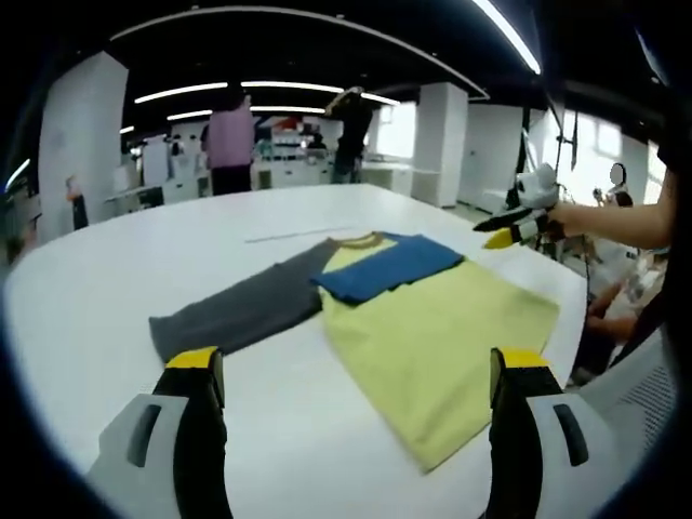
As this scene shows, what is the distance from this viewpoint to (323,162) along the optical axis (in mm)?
2526

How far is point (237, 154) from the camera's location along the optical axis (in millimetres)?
1562

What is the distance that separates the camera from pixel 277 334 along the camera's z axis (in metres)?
0.249

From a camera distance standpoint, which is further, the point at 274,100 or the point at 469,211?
the point at 274,100

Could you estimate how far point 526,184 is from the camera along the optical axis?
30.9 cm

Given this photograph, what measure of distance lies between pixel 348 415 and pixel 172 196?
2.430 meters

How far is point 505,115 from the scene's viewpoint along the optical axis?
3.393 metres

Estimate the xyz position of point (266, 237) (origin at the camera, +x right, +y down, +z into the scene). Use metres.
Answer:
(-0.205, -0.039, 0.501)

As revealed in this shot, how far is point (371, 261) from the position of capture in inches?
16.54

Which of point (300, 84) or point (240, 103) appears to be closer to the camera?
point (240, 103)

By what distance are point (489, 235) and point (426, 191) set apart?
3.800 metres

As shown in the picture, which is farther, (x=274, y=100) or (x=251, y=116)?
(x=274, y=100)

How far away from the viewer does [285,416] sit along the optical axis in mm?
158

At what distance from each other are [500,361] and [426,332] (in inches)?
7.64

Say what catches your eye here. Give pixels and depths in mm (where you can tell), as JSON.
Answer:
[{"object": "blue sleeve", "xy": [389, 264], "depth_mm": 410}, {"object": "grey sleeve", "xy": [243, 308], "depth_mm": 276}, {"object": "white table", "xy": [98, 292]}]

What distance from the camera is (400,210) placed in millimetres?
807

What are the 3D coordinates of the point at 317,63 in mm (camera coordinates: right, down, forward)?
(-739, -3689, 3253)

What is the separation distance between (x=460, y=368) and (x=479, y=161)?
522.8 cm
